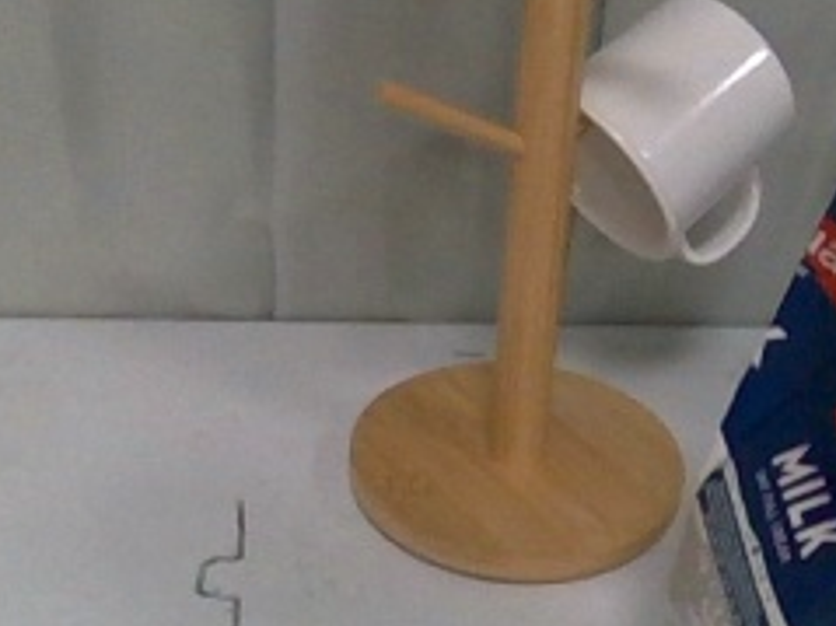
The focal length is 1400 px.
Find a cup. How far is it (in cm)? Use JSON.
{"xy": [687, 96], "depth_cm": 45.8}
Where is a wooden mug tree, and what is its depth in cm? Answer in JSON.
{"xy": [515, 470], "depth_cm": 51.7}
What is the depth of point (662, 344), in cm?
62.5
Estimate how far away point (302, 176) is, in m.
0.57
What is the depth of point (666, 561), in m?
0.50
